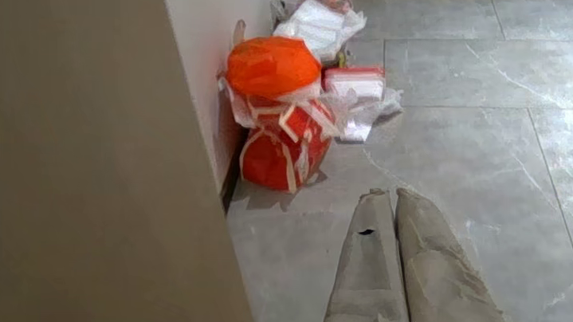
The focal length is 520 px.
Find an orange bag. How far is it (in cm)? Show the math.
Position in the image: (273, 67)
Edge pixels: (227, 68), (320, 68)
Size in pixels = 320 − 227 = 93 px
Physical size ≈ 19.9 cm
Depth = focal length × physical size / size in pixels = 520 × 19.9 / 93 = 111.3 cm
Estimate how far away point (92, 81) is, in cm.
29.8
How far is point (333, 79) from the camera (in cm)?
142.3
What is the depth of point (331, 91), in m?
1.419
